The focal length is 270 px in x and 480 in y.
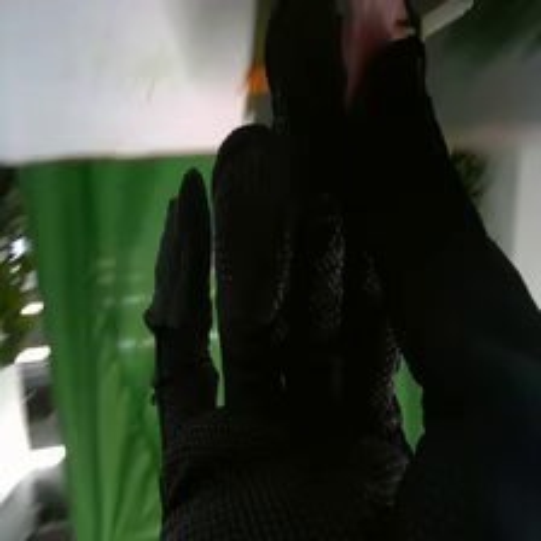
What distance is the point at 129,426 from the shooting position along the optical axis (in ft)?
4.286

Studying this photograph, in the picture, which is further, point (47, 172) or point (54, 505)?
point (54, 505)

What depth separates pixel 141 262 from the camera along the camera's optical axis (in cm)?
126.2

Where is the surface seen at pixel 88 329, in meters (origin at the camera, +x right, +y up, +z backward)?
(-0.851, -0.158, -1.244)

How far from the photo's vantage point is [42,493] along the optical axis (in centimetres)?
294.8

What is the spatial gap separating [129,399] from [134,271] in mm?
350

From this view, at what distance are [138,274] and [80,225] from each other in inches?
10.57

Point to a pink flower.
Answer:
[375, 35]

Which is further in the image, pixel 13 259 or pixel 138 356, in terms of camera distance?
pixel 13 259

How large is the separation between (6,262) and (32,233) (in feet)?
5.569

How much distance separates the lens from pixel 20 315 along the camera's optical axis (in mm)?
2372

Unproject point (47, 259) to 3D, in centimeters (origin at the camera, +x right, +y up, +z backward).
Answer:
(-99.2, 2.2, -118.6)

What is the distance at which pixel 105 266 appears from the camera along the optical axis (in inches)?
48.67

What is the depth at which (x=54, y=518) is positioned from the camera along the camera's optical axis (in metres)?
2.981

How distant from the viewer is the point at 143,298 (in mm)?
1278

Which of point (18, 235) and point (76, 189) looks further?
point (18, 235)

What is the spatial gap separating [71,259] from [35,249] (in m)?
0.139

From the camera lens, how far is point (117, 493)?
131.2cm
